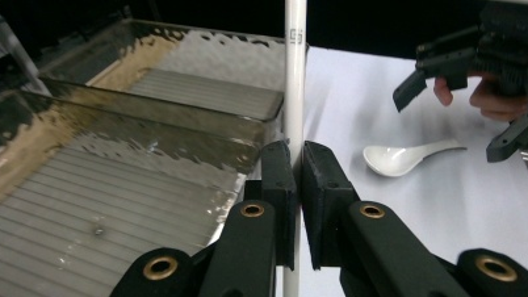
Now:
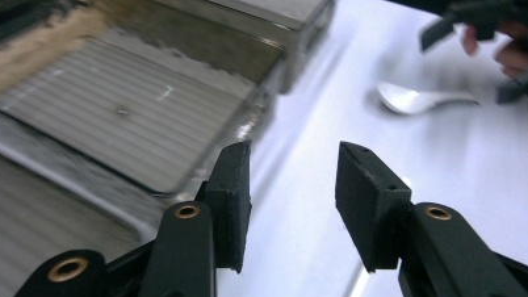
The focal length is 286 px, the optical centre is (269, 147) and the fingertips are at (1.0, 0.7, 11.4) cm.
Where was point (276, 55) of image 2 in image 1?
[255, 152]
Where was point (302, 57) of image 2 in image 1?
[280, 134]
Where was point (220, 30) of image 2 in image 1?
[190, 135]
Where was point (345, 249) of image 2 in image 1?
out of view
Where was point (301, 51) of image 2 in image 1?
[277, 133]
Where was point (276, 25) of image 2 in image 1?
[244, 118]
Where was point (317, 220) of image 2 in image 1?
out of view
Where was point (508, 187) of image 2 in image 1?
[522, 242]
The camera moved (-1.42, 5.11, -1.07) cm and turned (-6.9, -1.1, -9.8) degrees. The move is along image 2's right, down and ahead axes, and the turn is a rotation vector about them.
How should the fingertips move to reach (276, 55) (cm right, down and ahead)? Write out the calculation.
Same point in image 1: (255, 152)
Lens distortion: small
Corrected for the turn = (255, 152) rotated by (6.9, 1.1, 9.8) degrees = (263, 116)
Disparity in y = 116 - 55 = 61 px
Pixels from centre = 116 - 147 = -31 px
Depth = (focal length * move down - pixels from centre * move ahead) / disparity = (286 * 5.11 - (-31) * (-1.07)) / 61 = (1461.46 - 33.17) / 61 = 1428.29 / 61 = 23.4 cm
Right of the camera = (x - centre x) * depth / focal length = (276 - 269) * 23.4 / 286 = 0.6 cm
Down from the camera = (y - centre y) * depth / focal length = (55 - 147) * 23.4 / 286 = -7.5 cm
From the fingertips = (right, down, depth) - fingertips = (0.6, -7.5, 23.4) - (1.0, 0.7, 11.4) = (-0.4, -8.2, 12.0) cm
Between the fingers? no
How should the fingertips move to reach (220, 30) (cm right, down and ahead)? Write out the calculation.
Same point in image 1: (190, 135)
Lens distortion: small
Corrected for the turn = (190, 135) rotated by (6.9, 1.1, 9.8) degrees = (201, 87)
Disparity in y = 87 - 30 = 57 px
Pixels from centre = 87 - 147 = -60 px
Depth = (focal length * move down - pixels from centre * move ahead) / disparity = (286 * 5.11 - (-60) * (-1.07)) / 57 = (1461.46 - 64.2) / 57 = 1397.26 / 57 = 24.5 cm
Right of the camera = (x - centre x) * depth / focal length = (220 - 269) * 24.5 / 286 = -4.2 cm
Down from the camera = (y - centre y) * depth / focal length = (30 - 147) * 24.5 / 286 = -10.0 cm
From the fingertips = (right, down, depth) - fingertips = (-4.2, -10.0, 24.5) - (1.0, 0.7, 11.4) = (-5.2, -10.7, 13.1) cm
Between the fingers? no
